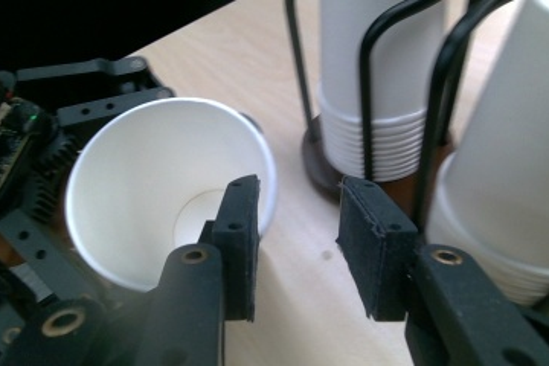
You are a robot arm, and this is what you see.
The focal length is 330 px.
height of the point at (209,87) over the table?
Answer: approx. 0.0in
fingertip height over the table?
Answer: approx. 4.0in
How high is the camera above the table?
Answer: approx. 7.6in
